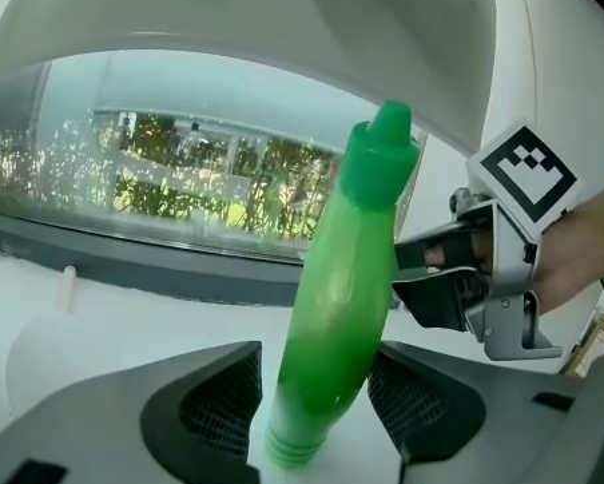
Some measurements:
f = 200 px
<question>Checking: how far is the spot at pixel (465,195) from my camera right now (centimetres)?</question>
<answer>14.3cm</answer>
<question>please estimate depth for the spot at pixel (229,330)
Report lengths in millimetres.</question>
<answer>267mm</answer>
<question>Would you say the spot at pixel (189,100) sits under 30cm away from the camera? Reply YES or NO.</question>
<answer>NO</answer>
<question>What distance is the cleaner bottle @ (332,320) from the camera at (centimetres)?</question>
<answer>6.8cm</answer>
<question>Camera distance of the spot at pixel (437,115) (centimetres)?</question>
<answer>21.4cm</answer>
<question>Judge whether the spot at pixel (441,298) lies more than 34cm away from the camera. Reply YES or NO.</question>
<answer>NO</answer>
